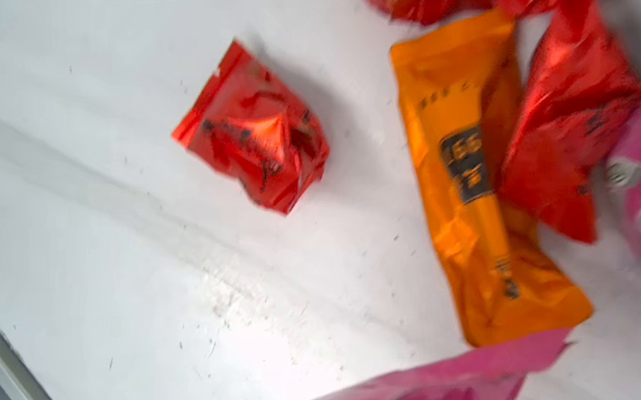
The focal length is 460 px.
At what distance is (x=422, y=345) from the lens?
21.0cm

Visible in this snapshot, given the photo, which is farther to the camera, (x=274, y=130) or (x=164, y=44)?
(x=164, y=44)

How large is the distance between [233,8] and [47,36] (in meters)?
0.108

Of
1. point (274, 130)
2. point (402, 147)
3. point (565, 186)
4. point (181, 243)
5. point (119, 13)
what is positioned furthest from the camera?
point (119, 13)

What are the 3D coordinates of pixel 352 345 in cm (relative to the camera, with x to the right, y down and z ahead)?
(1.6, 6.7, 22.0)

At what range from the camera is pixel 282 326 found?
0.760 feet

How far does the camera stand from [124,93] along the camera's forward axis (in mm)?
269

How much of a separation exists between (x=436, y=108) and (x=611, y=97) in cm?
6.6

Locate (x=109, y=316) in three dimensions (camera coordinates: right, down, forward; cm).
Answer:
(-11.1, 6.1, 26.2)

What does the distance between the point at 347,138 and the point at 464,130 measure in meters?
0.064

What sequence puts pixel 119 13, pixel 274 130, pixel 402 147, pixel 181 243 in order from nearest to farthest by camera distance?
1. pixel 274 130
2. pixel 402 147
3. pixel 181 243
4. pixel 119 13

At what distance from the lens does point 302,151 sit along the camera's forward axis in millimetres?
204

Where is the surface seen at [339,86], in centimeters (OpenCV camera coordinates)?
(1.1, -4.9, 23.3)

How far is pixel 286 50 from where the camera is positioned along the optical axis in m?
0.243

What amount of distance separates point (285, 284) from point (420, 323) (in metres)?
0.070

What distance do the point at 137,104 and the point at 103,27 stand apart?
0.142 ft

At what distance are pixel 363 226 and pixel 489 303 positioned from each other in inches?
2.89

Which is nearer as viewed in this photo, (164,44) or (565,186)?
(565,186)

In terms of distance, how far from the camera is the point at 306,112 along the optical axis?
22.1cm

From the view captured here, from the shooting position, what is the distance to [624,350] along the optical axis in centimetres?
18.3

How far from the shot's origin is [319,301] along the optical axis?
0.744 ft

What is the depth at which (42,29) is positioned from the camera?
287 millimetres

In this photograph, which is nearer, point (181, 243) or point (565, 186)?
point (565, 186)
